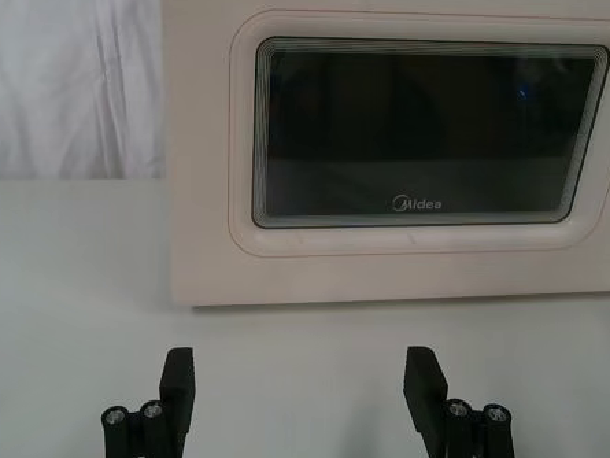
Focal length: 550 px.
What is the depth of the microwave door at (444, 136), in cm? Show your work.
Actual span ≈ 22.9 cm
Edge pixels: (254, 132), (589, 140)
Apparent span = √((589 - 254)² + (140 - 132)²) = 335 px
Depth = focal length · actual span / apparent span = 550 · 22.9 / 335 = 37.6 cm
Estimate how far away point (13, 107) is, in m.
0.659
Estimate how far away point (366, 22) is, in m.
0.315
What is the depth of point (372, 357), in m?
0.362
